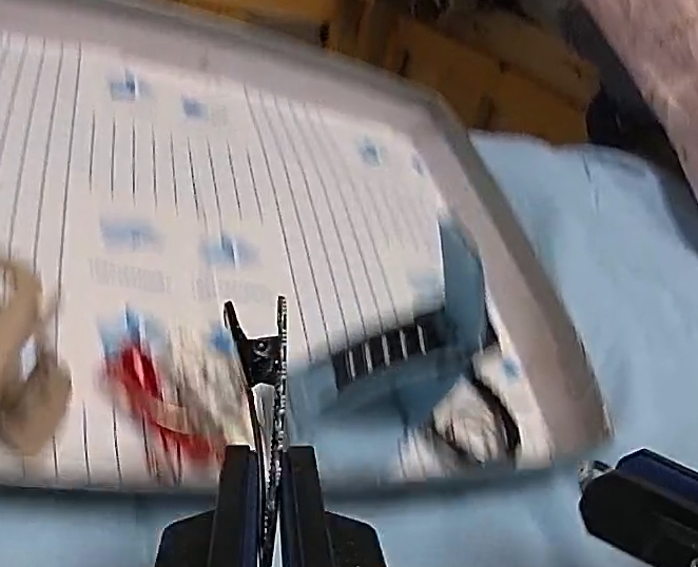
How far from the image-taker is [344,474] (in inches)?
7.81

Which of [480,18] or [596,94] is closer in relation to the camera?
[596,94]

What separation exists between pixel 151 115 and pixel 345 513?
20.7 cm

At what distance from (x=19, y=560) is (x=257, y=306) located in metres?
0.137

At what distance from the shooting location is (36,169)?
0.239 m

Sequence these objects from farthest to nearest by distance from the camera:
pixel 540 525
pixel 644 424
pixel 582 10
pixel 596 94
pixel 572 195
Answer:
pixel 596 94
pixel 582 10
pixel 572 195
pixel 644 424
pixel 540 525

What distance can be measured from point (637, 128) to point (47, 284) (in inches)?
23.19

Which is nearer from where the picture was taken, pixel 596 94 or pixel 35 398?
pixel 35 398

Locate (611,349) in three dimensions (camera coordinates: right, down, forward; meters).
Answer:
(0.143, 0.034, 0.332)

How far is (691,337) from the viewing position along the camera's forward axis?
354mm

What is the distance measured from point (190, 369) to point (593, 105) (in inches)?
23.61

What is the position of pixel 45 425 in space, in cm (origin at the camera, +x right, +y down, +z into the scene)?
(-8.7, 4.1, 17.1)

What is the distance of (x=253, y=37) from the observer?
352 millimetres

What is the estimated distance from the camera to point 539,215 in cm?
41.1

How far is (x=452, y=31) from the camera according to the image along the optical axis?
3.107 ft

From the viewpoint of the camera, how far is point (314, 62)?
37.4 cm

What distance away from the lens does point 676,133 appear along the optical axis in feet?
1.640

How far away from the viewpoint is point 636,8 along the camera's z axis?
0.539 metres

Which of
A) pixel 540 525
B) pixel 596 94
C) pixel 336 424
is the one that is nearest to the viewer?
pixel 336 424

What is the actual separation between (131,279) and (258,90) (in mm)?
178

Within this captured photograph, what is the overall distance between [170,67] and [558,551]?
306mm

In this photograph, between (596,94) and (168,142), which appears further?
(596,94)

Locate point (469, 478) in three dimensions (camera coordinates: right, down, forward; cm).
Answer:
(4.6, 7.1, 23.0)
